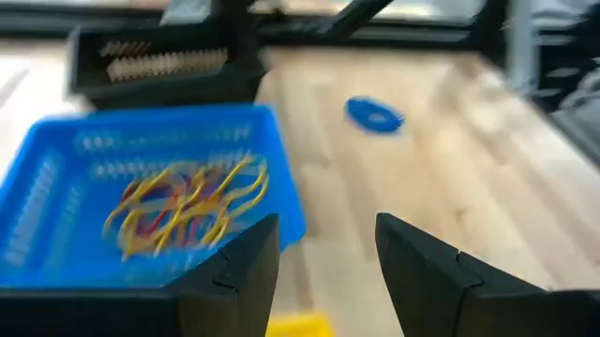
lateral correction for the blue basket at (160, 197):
Left: 4.4 inches
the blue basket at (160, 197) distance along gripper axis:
4.0 inches
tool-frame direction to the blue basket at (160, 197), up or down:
Down
